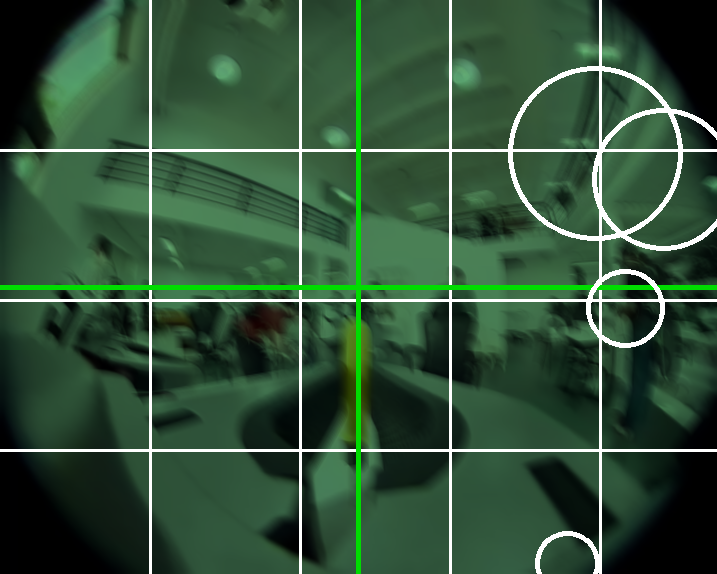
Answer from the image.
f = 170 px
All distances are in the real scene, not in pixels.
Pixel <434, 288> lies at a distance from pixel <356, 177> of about 4.6 meters.
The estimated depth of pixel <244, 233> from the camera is 2.8 meters.
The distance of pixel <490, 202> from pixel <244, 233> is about 8.1 meters.
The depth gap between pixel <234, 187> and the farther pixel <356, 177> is 2.6 meters.
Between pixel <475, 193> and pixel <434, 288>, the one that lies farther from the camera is pixel <475, 193>.
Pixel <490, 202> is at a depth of 5.3 meters.
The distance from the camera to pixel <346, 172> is 4.9 meters.
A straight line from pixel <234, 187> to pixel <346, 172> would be 3.5 meters long.
